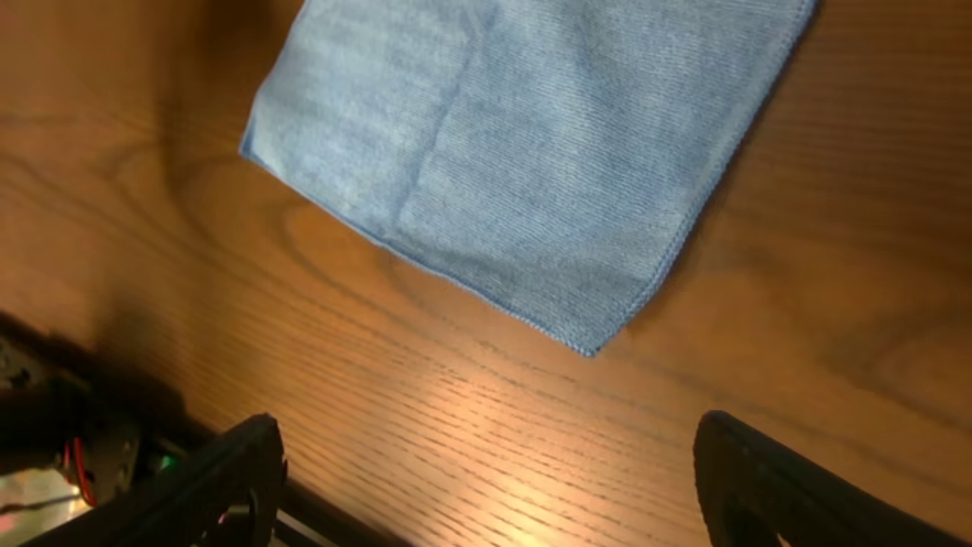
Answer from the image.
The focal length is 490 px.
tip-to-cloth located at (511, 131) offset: 1 inch right, 1 inch up and 8 inches forward
